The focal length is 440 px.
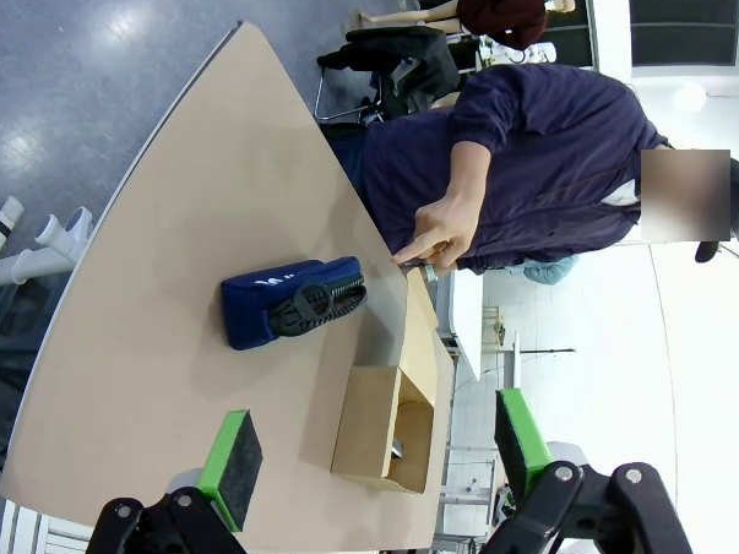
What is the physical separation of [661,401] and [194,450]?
15.167 ft

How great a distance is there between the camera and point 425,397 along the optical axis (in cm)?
83.7

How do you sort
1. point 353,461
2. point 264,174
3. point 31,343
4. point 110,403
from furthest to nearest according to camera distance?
point 31,343 → point 353,461 → point 264,174 → point 110,403

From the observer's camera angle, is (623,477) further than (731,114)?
No

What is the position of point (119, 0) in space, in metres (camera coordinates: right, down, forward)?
(-0.821, -0.913, 1.092)

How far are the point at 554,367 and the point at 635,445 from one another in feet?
3.997

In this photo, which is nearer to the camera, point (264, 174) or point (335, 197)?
point (264, 174)

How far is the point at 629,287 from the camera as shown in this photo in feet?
14.678

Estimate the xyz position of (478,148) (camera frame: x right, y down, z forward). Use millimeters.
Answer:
(179, -211, 696)

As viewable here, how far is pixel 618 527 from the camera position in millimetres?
88

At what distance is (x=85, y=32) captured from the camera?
997mm

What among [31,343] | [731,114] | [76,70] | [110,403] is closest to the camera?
[110,403]

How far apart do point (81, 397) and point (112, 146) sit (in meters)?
1.123

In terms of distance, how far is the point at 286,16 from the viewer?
6.667 ft

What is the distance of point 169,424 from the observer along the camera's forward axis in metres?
0.373

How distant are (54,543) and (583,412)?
4.531 metres

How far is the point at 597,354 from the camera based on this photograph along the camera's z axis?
422.2 cm

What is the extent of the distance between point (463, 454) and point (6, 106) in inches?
156.98

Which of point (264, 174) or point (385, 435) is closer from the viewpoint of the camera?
point (264, 174)

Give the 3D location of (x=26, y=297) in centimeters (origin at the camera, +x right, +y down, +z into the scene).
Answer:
(-88.3, 4.8, 90.0)

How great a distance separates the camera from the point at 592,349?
427.6cm

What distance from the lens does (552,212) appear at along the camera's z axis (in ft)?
2.827

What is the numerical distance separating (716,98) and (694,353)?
3109 mm
